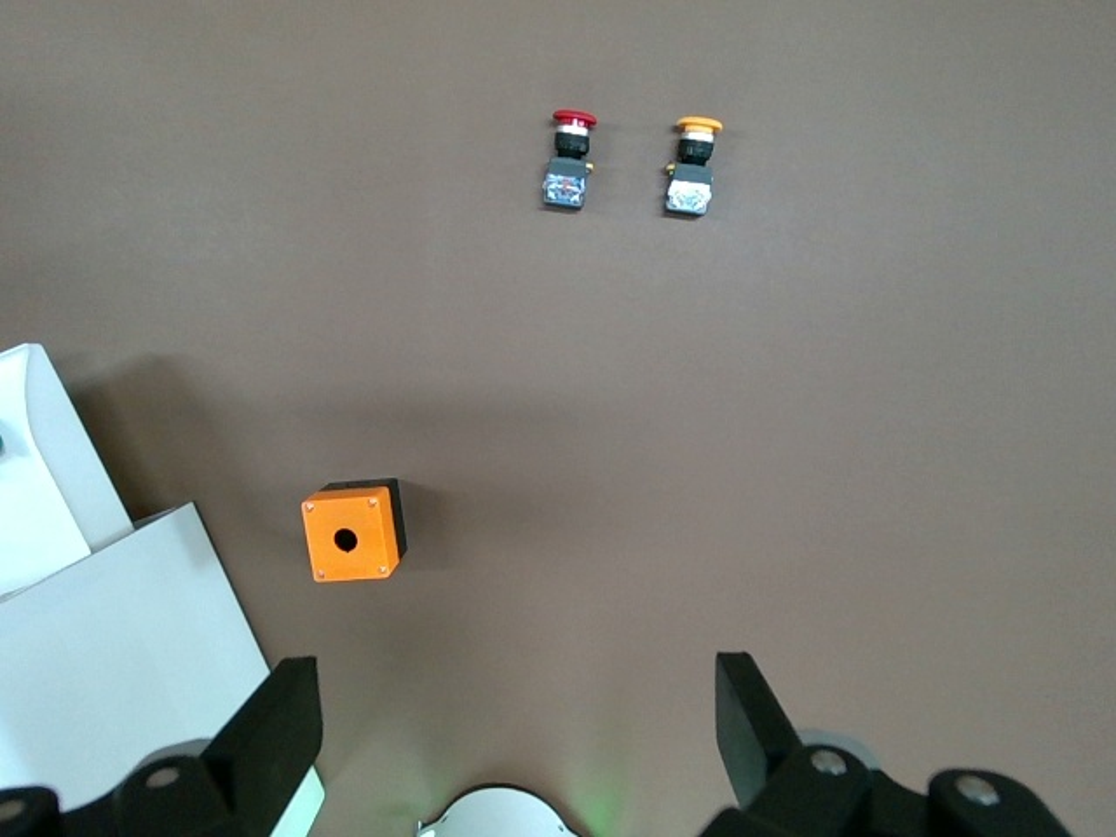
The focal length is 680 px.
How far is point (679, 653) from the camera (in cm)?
68.2
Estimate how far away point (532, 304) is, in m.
0.624
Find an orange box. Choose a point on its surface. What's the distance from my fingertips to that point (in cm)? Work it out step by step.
Where the fingertips would meet: pixel (517, 666), depth ~ 16.4 cm
Orange box: pixel (354, 518), depth ~ 60.4 cm
Forward = object depth - fingertip depth = 60.4 - 16.4 = 44.0 cm
Right of the fingertips ~ -17.5 cm
Down from the fingertips ~ 2.8 cm
Straight-line distance = sqrt(forward**2 + right**2 + down**2) = sqrt(44.0**2 + (-17.5)**2 + 2.8**2) = 47.4 cm
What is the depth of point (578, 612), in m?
0.679
